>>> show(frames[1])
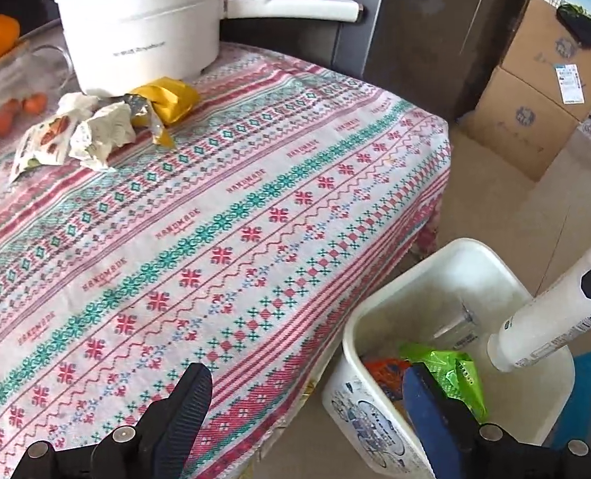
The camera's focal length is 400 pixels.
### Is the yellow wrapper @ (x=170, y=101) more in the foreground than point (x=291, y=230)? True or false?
false

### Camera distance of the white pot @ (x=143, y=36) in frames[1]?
Somewhere near 30 centimeters.

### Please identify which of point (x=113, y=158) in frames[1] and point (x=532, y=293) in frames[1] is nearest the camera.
Point (x=113, y=158) in frames[1] sits closer.

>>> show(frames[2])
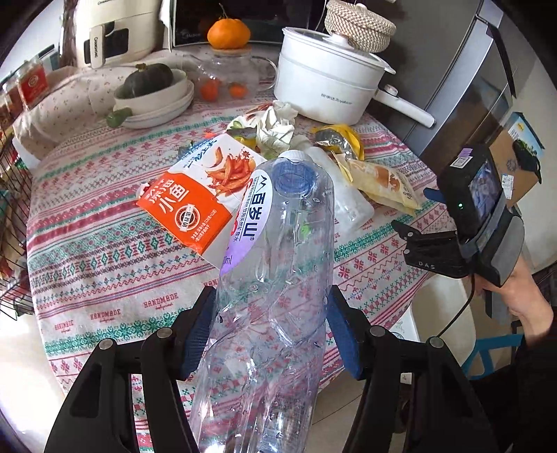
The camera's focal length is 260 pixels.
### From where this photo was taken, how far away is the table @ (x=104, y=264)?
About 20 centimeters.

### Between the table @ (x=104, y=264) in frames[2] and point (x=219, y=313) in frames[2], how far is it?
About 20 centimeters, straight-line.

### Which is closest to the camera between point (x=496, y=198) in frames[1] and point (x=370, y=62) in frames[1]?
Point (x=370, y=62) in frames[1], by the look of it.

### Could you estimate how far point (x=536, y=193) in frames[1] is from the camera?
Its depth is about 91 centimeters.

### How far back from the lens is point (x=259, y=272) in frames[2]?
Roughly 10 centimeters from the viewpoint.

